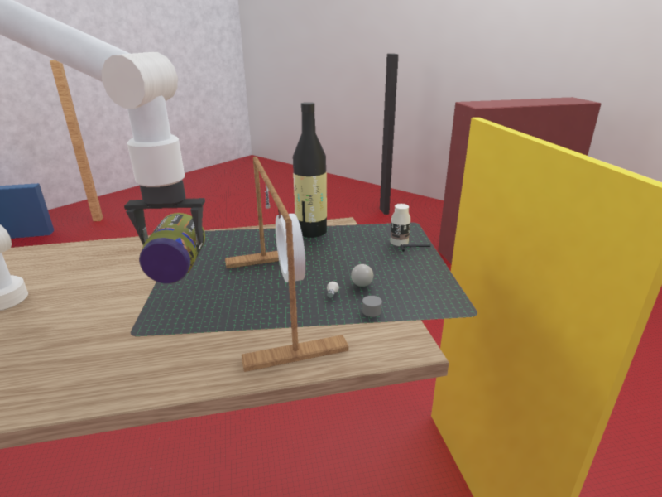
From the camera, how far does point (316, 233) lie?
1.036m

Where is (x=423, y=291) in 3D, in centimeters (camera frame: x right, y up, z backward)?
(17.4, -8.2, -82.3)

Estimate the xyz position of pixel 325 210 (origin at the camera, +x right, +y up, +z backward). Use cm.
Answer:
(-1.3, 8.9, -103.3)

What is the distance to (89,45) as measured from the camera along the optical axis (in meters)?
0.507

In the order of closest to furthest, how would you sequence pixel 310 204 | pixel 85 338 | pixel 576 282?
pixel 85 338
pixel 576 282
pixel 310 204

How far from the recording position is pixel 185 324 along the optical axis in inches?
29.03

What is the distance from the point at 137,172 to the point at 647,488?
65.31 inches

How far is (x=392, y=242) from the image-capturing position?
3.286 ft

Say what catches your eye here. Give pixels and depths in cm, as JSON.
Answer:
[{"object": "cylinder", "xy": [371, 306], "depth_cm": 74.3}, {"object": "bottle", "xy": [400, 225], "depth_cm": 97.3}, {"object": "ball", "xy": [362, 275], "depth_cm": 81.5}]

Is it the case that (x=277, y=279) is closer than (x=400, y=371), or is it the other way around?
(x=400, y=371)

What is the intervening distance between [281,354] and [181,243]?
218mm

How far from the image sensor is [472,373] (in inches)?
48.88

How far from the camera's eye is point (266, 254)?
93.6 cm

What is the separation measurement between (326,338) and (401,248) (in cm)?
36.6

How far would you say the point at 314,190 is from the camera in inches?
38.88

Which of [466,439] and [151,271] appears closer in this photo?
[151,271]

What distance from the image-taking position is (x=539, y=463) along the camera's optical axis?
97.3 cm

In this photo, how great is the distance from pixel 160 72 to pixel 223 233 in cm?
58.1
